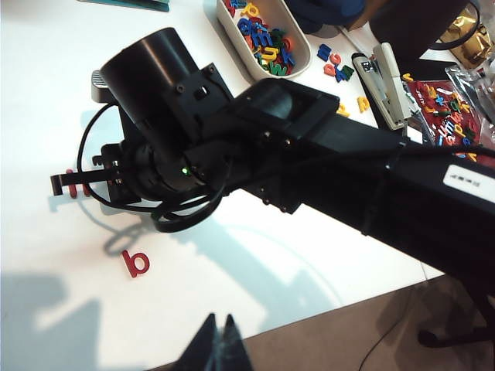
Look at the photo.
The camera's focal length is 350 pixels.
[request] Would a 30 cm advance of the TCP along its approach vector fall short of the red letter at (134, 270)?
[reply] no
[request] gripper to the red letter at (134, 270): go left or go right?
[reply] left
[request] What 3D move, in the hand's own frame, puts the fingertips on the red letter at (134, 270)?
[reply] left 12.4 cm / down 19.0 cm / forward 22.9 cm
